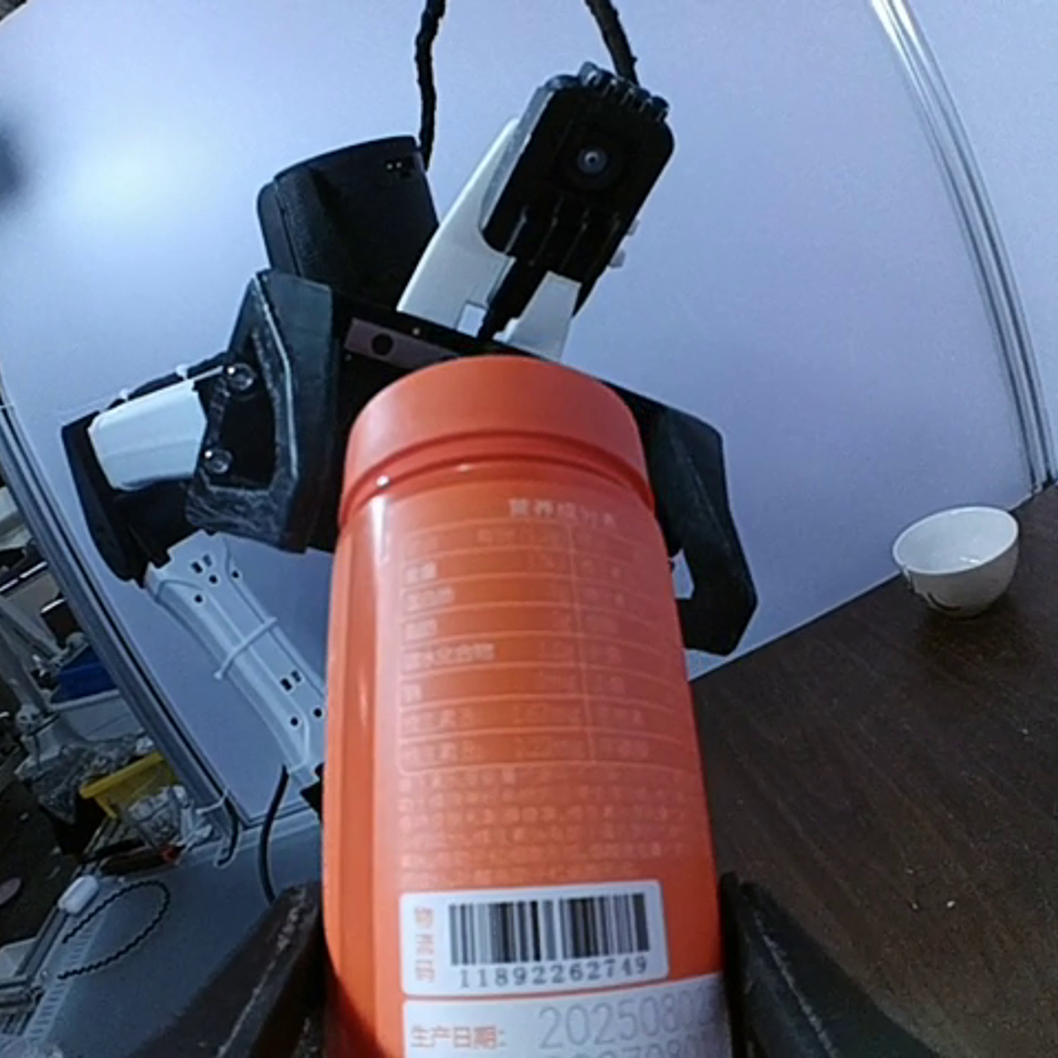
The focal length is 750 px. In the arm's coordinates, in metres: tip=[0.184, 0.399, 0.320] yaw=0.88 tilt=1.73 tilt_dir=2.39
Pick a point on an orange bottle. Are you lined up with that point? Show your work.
Orange bottle: at (521, 860)
Going straight down, the gripper lands at: (527, 924)
Offset right in the picture ~ 0.009 m
Offset up in the picture ~ -0.016 m (measured parallel to the ground, though from here the point appears above the landing spot)
Picture right, in the arm's axes = (cos(yaw), sin(yaw)) = (cos(0.88), sin(0.88)) = (0.637, 0.771)
Picture up, in the arm's axes = (-sin(yaw), cos(yaw)) = (-0.771, 0.637)
Move = offset right * picture right + offset up * picture up = 0.009 * (0.637, 0.771) + (-0.016) * (-0.771, 0.637) = (0.018, -0.003) m
Target = tip + move = (0.184, 0.399) + (0.018, -0.003) = (0.202, 0.396) m
Length of the move = sqrt(0.018**2 + (-0.003)**2) = 0.018 m
Lined up (within 0.02 m)? 0.018 < 0.02, so yes
